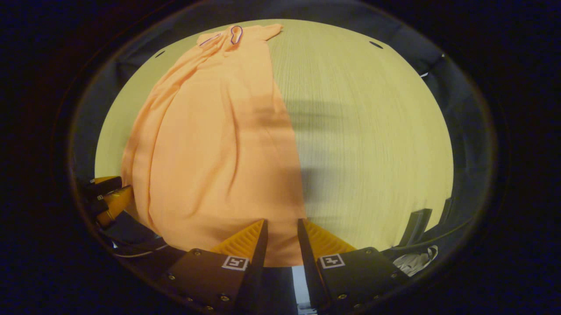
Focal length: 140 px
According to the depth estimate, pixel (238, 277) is 5.1 cm from the camera.
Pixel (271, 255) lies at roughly 13.4 cm from the camera.
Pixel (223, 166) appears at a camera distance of 13.4 cm.
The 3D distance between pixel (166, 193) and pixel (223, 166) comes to 9.0 cm.
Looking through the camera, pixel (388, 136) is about 12.9 cm away.
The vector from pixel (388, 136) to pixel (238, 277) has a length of 20.1 cm.
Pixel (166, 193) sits 13.6 cm from the camera.
